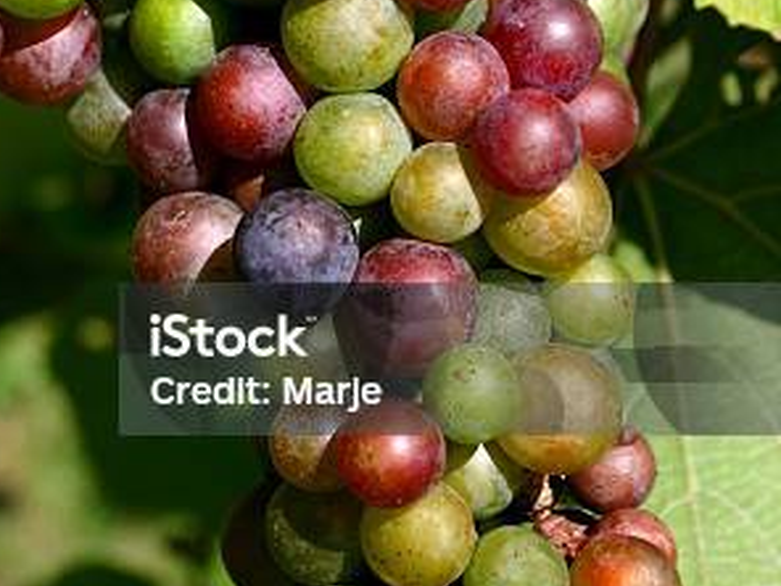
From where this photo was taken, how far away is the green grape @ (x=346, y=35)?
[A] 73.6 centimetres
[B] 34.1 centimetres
[B]

